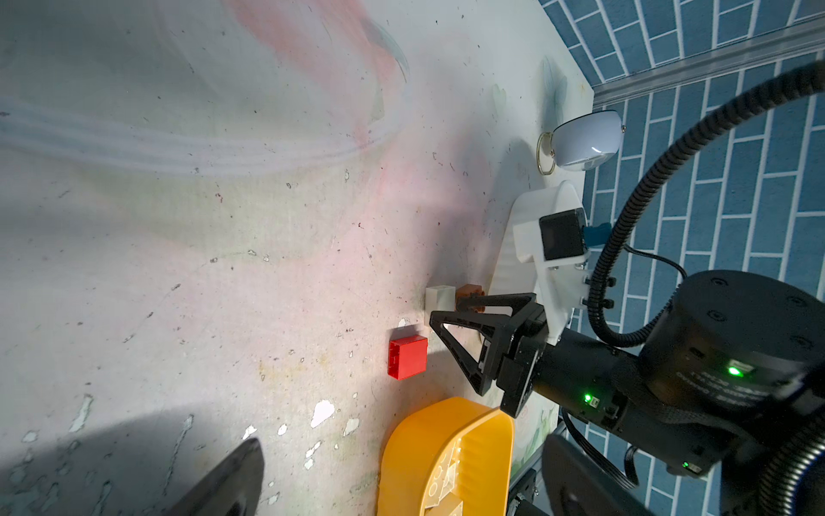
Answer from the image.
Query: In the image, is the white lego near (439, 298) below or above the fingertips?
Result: Above.
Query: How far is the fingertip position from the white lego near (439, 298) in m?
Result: Roughly 0.210 metres.
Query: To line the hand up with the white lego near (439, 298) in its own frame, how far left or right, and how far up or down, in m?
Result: Right: 0.042 metres and down: 0.060 metres.
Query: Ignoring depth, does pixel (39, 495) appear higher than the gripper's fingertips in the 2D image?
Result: No.
